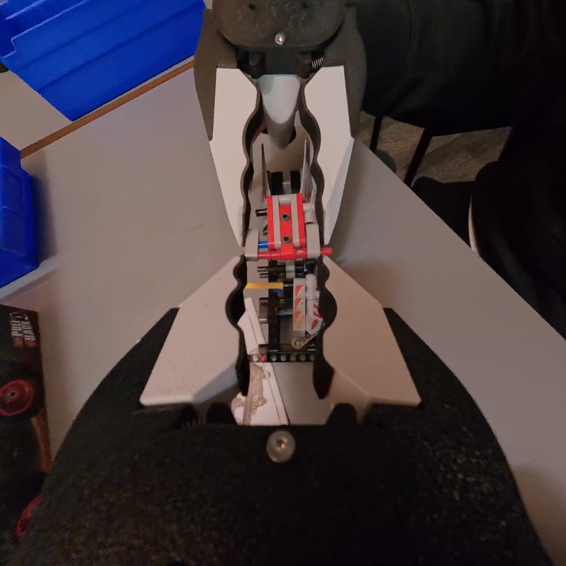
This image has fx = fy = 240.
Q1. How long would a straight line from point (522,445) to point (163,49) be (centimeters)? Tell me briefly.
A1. About 65.0 centimeters.

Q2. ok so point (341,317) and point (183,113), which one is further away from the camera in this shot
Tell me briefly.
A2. Point (183,113) is further.

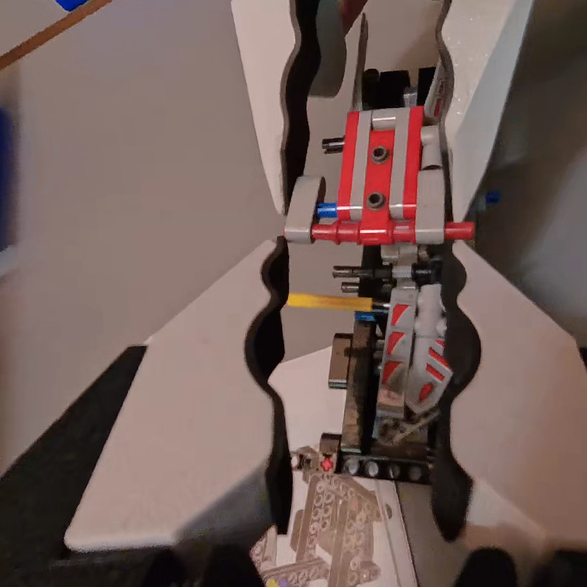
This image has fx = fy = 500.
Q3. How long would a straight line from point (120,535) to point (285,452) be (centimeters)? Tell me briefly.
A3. About 2.4 centimeters.

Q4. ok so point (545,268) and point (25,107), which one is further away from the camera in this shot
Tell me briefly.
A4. Point (25,107) is further.

